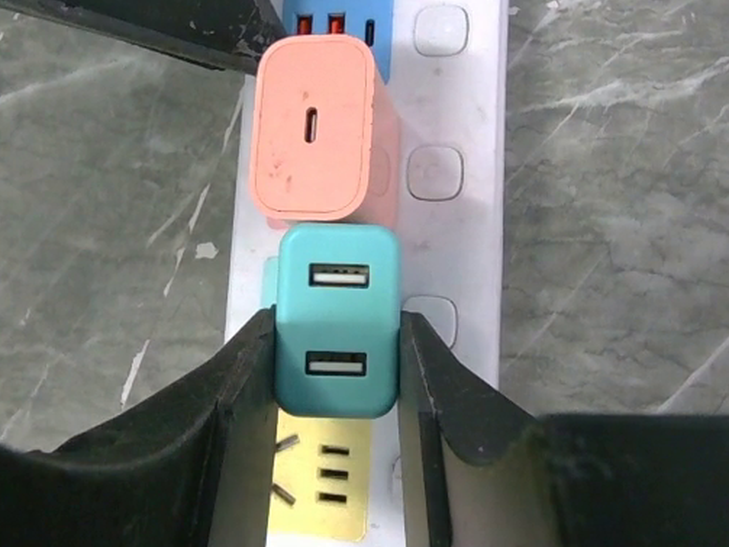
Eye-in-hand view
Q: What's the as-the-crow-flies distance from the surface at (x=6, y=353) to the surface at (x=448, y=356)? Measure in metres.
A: 0.192 m
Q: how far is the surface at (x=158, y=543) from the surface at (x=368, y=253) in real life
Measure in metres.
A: 0.081 m
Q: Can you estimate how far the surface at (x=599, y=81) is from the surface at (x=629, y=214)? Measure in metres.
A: 0.043 m
